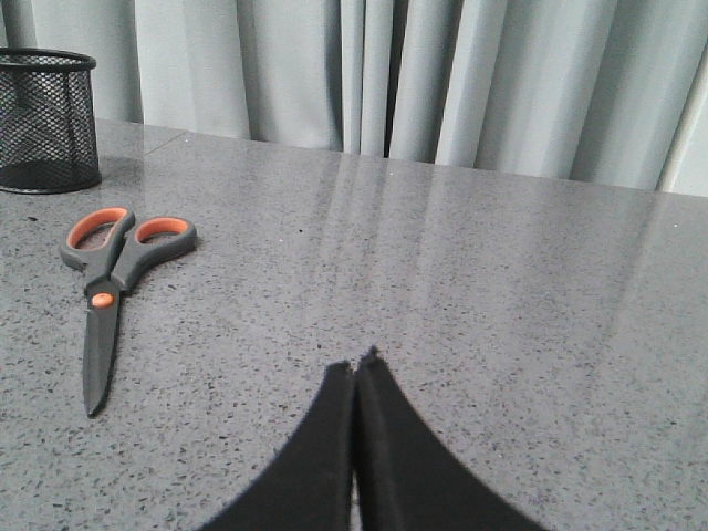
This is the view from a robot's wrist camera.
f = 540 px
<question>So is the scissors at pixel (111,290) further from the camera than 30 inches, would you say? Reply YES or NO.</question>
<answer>NO</answer>
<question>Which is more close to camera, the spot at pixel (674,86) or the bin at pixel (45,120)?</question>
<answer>bin at pixel (45,120)</answer>
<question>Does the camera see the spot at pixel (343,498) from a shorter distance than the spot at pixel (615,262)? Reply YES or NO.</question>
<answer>YES</answer>
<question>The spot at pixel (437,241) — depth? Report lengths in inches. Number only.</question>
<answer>16.7</answer>
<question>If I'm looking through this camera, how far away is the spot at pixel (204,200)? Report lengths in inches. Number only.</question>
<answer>17.8</answer>
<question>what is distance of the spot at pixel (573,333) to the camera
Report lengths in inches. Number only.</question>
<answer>12.5</answer>
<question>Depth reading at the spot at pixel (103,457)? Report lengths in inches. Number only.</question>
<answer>7.9</answer>
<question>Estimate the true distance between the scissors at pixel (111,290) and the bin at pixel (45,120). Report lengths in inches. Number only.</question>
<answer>7.8</answer>
